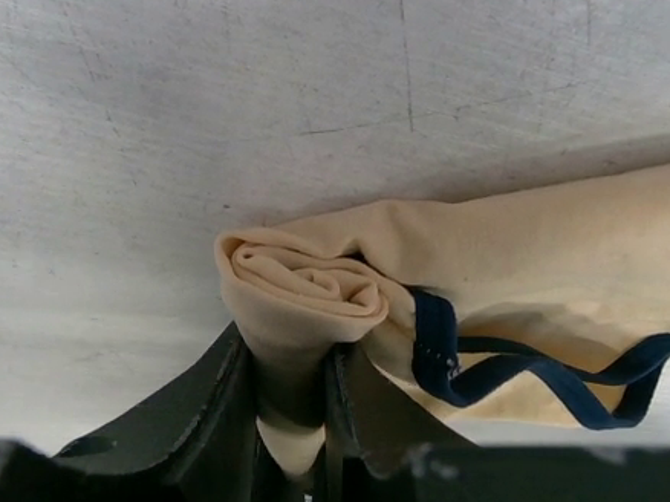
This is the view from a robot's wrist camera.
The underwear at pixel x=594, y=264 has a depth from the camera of 126 mm.
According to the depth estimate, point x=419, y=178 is 116 mm from the camera.
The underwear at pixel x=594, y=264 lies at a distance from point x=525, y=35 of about 55 mm.
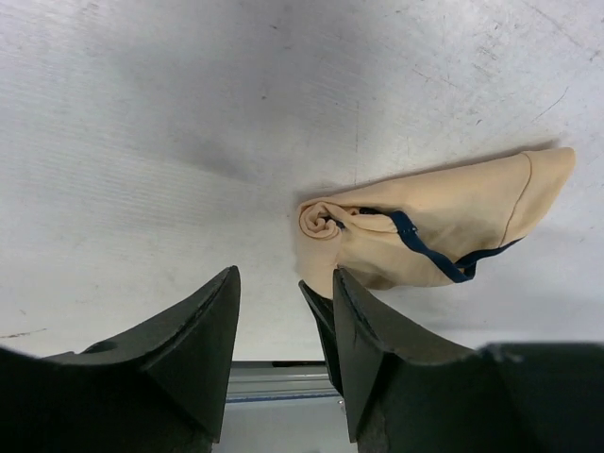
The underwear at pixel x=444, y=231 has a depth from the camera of 228 mm.
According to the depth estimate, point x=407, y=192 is 197 mm from the camera.
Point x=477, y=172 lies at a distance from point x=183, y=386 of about 181 mm.
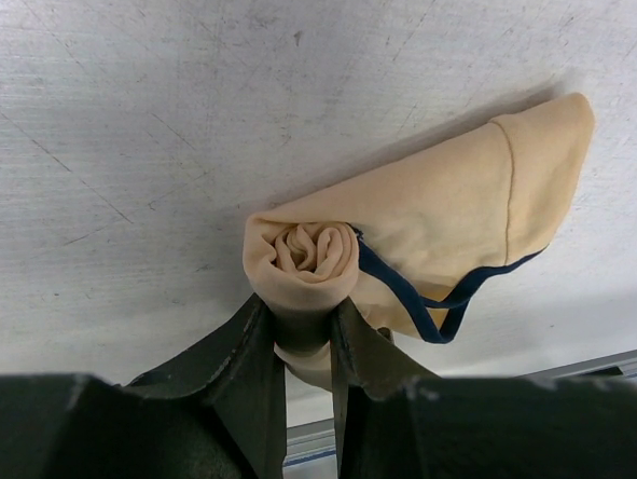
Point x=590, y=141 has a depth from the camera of 135 mm.
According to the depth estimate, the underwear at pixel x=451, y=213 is 142 mm from the camera.
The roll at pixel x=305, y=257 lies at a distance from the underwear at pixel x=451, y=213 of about 52 mm.
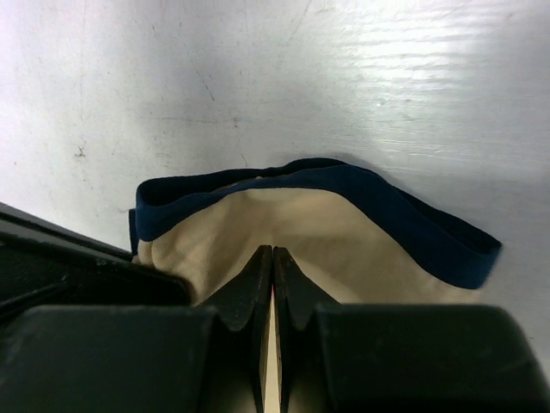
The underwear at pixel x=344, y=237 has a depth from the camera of 138 mm.
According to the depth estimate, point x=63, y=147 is 242 mm from the camera.
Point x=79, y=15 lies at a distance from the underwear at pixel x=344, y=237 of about 192 mm.
